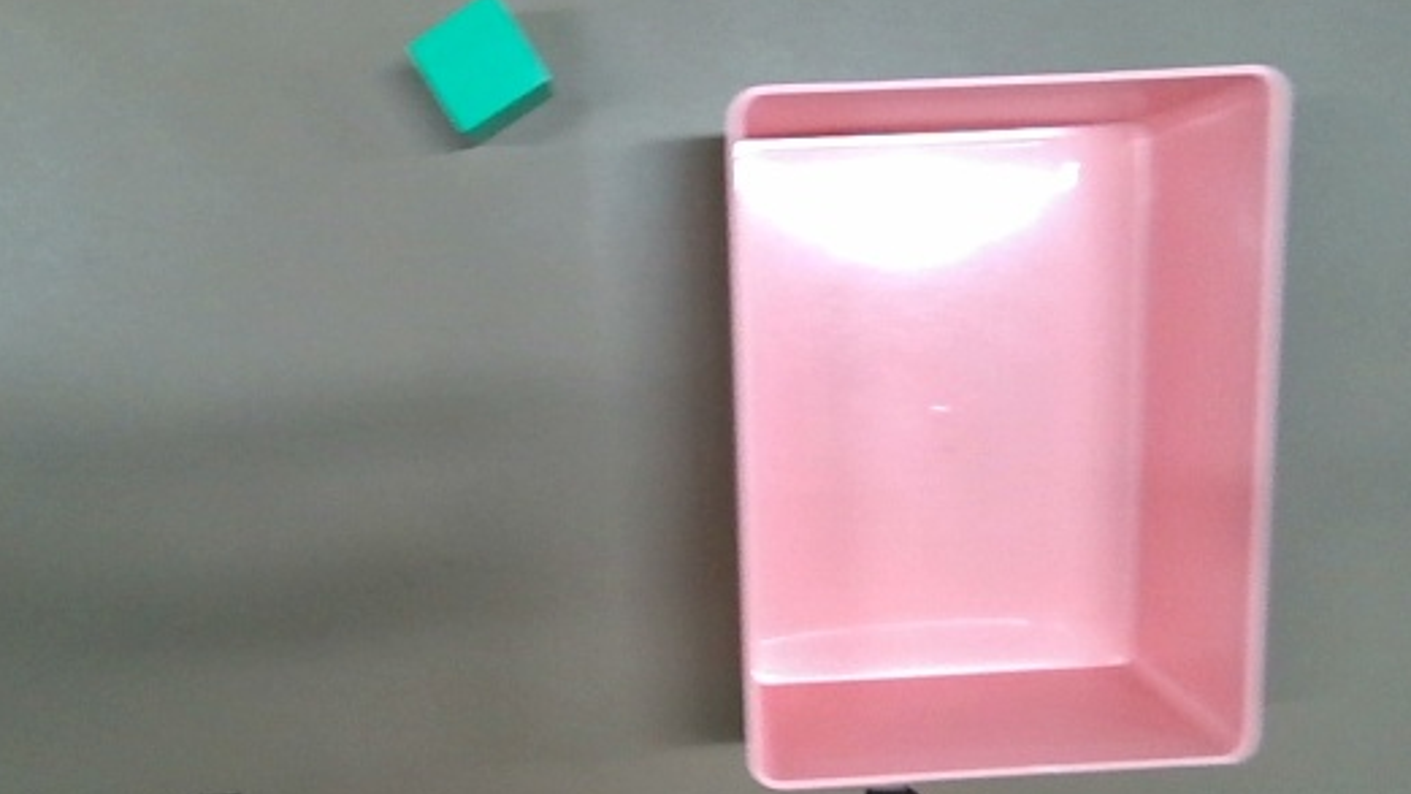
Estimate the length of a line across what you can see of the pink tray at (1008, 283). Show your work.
Actual size ≈ 25.2 cm
Opposite edges: (736, 436), (1270, 420)
Size in the image = sqrt((1270 - 736)^2 + (436 - 420)^2) = 534 px
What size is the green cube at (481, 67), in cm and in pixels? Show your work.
Actual size ≈ 5.3 cm
Opposite edges: (447, 17), (514, 117)
Size in the image = sqrt((514 - 447)^2 + (117 - 17)^2) = 120 px
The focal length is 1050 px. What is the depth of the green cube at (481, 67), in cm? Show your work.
Depth = focal length * actual size / size in the image = 1050 * 5.3 / 120 = 46.4 cm
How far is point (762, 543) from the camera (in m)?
0.58
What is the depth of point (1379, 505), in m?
0.58
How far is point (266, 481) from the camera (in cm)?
56.9
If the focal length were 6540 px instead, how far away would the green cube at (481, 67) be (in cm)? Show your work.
Depth = focal length * actual size / size in the image = 6540 * 5.3 / 120 = 288.9 cm
